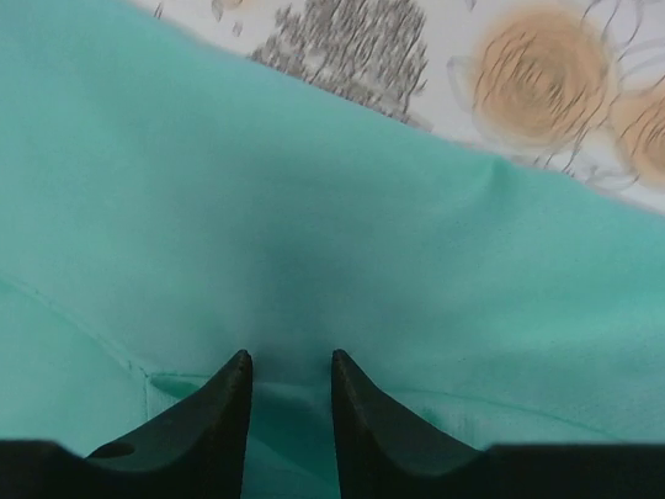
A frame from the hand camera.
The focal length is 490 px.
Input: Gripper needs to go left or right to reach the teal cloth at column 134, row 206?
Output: left
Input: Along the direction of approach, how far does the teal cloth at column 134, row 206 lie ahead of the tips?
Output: about 0.042 m
